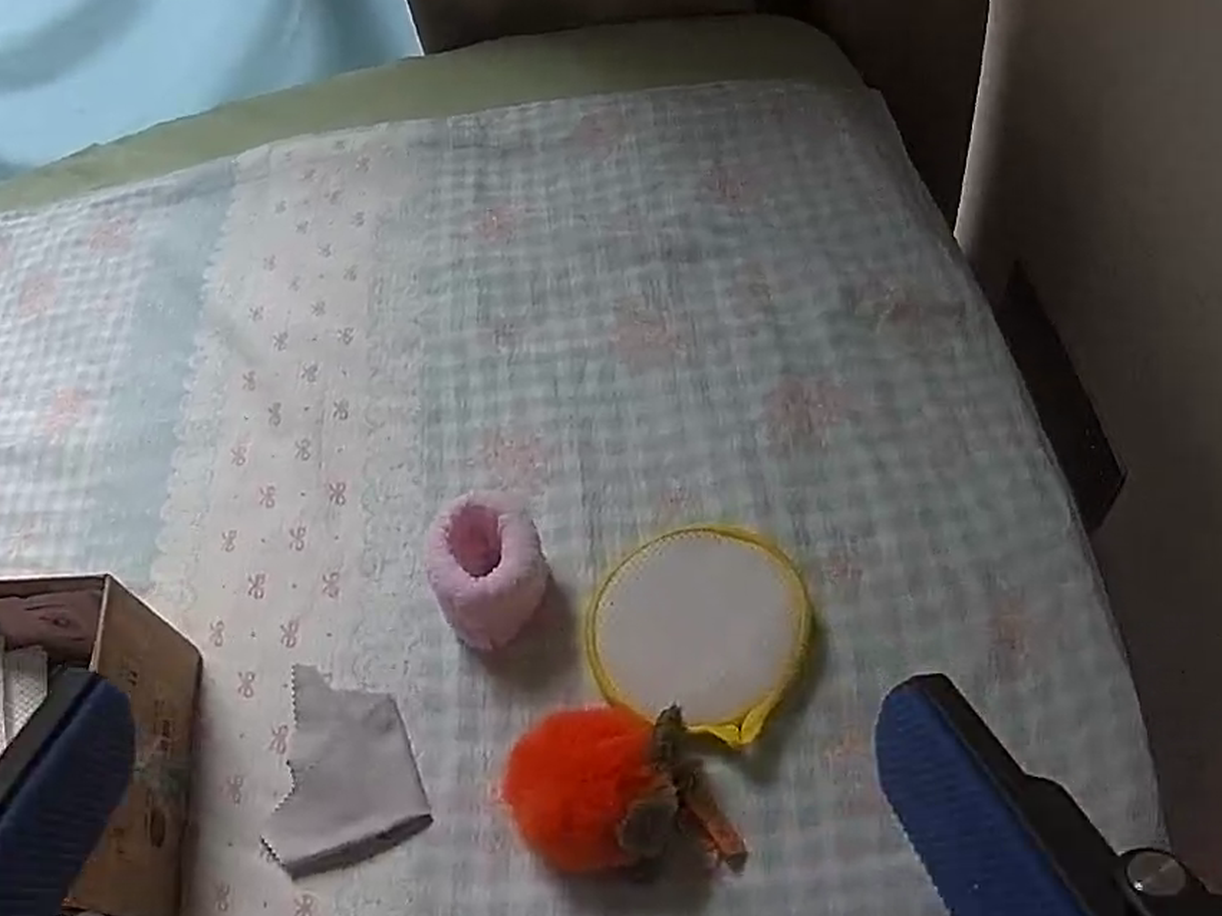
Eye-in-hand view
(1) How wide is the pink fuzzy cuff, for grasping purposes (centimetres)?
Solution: Best guess: 5.5cm.
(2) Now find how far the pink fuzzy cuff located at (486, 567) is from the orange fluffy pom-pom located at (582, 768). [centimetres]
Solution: About 12.6cm apart.
